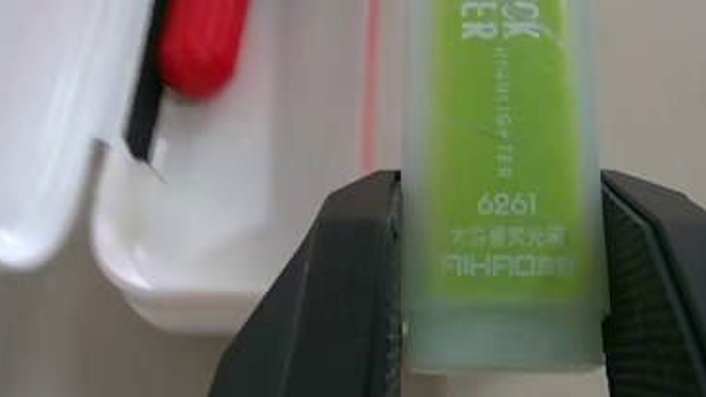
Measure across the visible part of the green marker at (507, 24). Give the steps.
True size ≈ 2.3 cm
Edge pixels: (407, 24), (588, 24)
Apparent size = 588 − 407 = 181 px
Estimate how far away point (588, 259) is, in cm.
8.7
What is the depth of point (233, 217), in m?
0.153
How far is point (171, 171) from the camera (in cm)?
15.8
